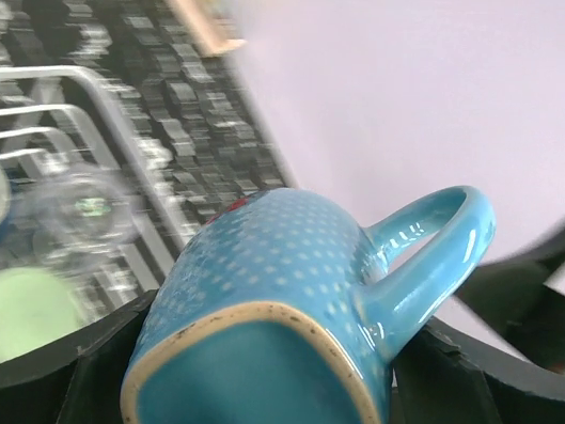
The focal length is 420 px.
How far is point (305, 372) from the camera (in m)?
0.079
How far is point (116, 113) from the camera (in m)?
0.469
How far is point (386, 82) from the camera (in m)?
0.666
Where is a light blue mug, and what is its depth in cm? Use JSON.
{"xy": [255, 390], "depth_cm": 8.1}
